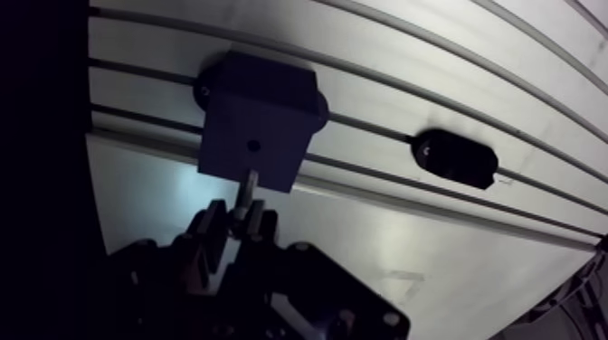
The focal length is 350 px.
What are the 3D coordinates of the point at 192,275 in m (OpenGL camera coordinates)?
(-0.040, -0.035, -0.119)

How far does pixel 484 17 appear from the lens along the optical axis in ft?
0.77

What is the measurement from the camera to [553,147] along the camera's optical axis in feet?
1.08

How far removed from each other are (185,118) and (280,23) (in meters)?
0.13

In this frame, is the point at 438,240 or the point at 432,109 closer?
the point at 432,109

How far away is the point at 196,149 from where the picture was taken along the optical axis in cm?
33.4

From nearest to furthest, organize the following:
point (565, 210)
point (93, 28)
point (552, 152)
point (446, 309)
point (93, 28) → point (552, 152) → point (565, 210) → point (446, 309)

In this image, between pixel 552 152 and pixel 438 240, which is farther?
pixel 438 240

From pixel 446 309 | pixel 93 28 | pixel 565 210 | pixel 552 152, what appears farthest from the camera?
pixel 446 309

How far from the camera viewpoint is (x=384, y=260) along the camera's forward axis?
17.17 inches

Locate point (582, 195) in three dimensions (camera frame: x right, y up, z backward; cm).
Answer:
(40.1, -2.3, -37.2)

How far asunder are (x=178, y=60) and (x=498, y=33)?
27.6 centimetres

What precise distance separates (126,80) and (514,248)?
52.7 cm

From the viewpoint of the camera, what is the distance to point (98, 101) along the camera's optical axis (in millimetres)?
291

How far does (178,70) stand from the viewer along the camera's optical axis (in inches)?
10.81

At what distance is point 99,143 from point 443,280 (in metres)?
0.49

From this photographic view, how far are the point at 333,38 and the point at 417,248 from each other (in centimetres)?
28.5

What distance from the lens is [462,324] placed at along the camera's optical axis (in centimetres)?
59.1

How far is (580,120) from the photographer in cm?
30.2

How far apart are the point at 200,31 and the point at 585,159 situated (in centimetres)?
46.1

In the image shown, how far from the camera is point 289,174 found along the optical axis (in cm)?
26.0

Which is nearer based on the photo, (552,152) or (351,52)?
(351,52)

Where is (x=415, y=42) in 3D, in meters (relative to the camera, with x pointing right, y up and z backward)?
(0.094, 0.111, -0.256)
